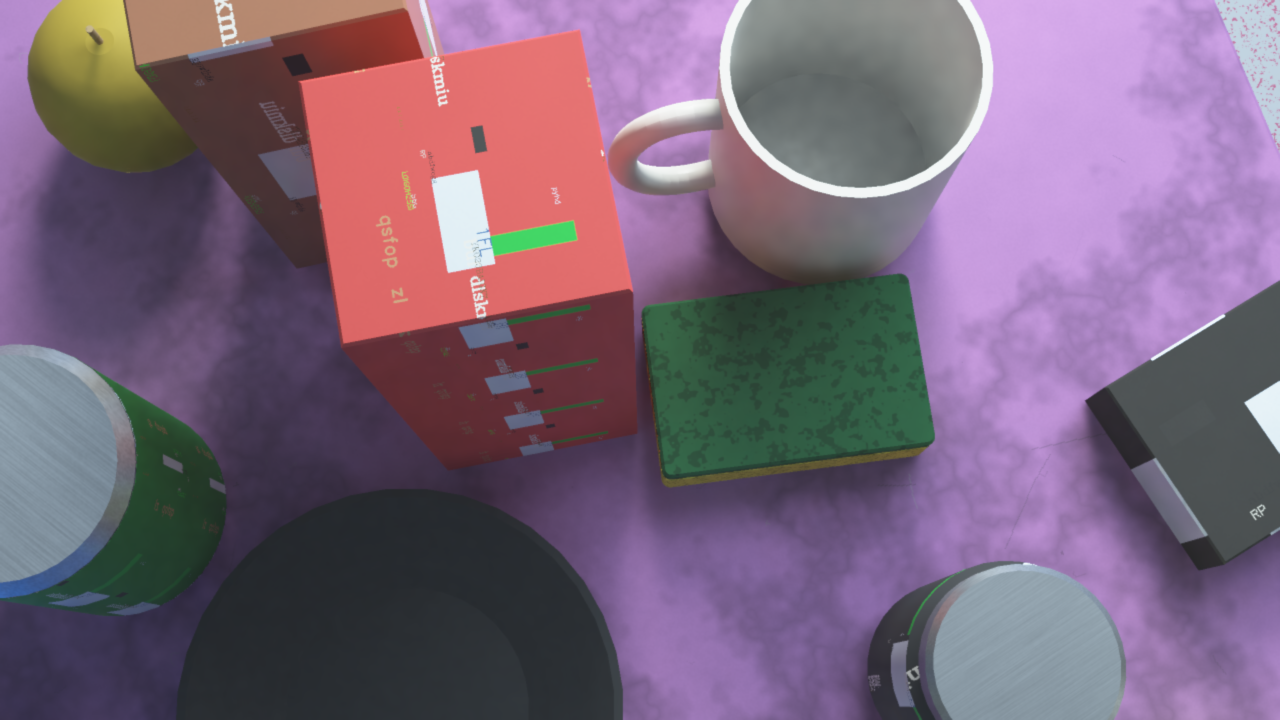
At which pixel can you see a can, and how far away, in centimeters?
[98, 491], 45.1 centimeters

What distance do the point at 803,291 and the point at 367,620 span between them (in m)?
0.190

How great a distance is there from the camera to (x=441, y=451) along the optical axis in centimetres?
52.2

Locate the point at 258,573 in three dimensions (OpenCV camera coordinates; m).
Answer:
(-0.130, 0.073, 0.537)

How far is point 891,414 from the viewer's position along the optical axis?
53.9 cm

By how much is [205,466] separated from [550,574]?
0.403 feet

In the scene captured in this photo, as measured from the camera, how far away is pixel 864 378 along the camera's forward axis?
54.2cm

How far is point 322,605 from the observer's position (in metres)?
0.547

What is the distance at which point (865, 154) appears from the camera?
1.913ft

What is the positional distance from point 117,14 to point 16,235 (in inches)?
3.95

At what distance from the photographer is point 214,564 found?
55.7 centimetres

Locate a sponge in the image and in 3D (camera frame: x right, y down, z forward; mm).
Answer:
(786, 380), at (50, 7, 542)

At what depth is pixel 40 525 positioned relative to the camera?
449 millimetres

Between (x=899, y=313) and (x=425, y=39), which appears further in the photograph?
(x=899, y=313)

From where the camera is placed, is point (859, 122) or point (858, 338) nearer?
point (858, 338)

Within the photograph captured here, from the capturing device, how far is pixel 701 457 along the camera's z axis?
1.759ft

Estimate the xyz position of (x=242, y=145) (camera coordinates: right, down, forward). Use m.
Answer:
(-0.115, -0.062, 0.456)

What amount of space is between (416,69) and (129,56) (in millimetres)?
196
